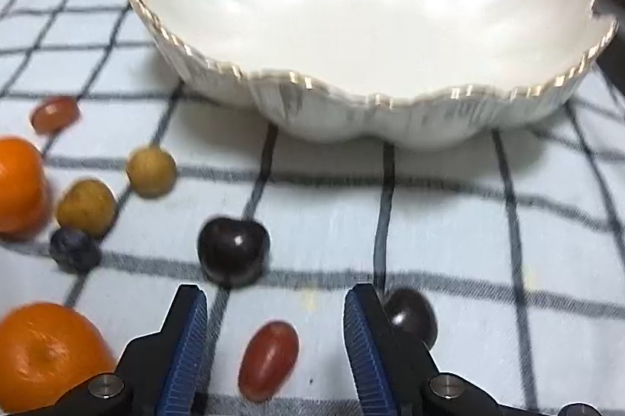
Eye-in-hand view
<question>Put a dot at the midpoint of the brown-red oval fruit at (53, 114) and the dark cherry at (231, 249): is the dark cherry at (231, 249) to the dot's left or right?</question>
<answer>Right</answer>
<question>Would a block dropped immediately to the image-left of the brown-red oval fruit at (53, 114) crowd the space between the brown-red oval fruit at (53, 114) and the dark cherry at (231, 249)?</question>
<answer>No</answer>
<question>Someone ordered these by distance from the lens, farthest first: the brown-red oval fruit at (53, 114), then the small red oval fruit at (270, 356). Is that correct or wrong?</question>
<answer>Correct</answer>
